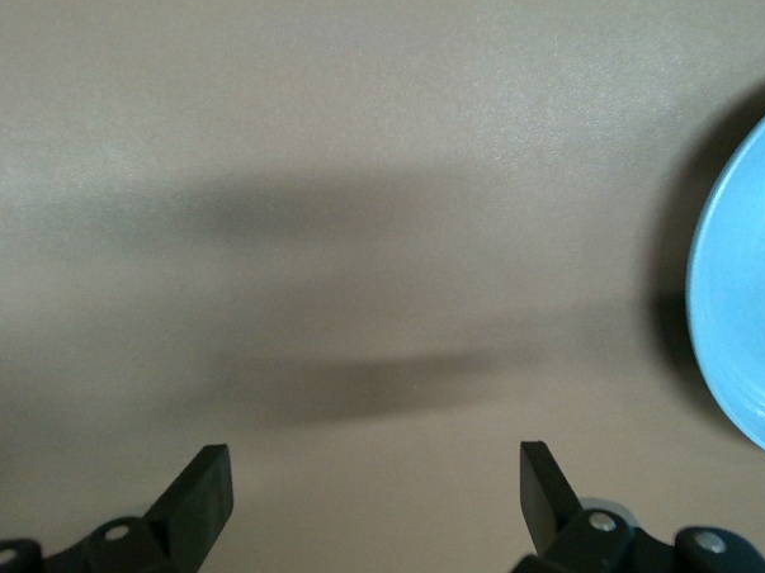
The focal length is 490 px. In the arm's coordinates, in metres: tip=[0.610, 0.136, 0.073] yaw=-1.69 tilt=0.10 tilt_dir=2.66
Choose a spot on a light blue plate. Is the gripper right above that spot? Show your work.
Light blue plate: at (751, 255)
Going straight down, the gripper lands at: (390, 361)
Gap right in the picture: about 0.164 m
Gap up in the picture: about 0.052 m
Picture right, in the arm's axes = (cos(yaw), sin(yaw)) = (cos(-1.69), sin(-1.69)) = (-0.119, -0.993)
Picture up, in the arm's axes = (-sin(yaw), cos(yaw)) = (0.993, -0.119)
Move = gap right * picture right + gap up * picture up = 0.164 * (-0.119, -0.993) + 0.052 * (0.993, -0.119) = (0.032, -0.169) m
Target = tip + move = (0.610, 0.136) + (0.032, -0.169) = (0.642, -0.033) m
Distance to move = sqrt(0.032^2 + (-0.169)^2) = 0.172 m
Lined up (within 0.02 m)? 0.172 >= 0.02, so no
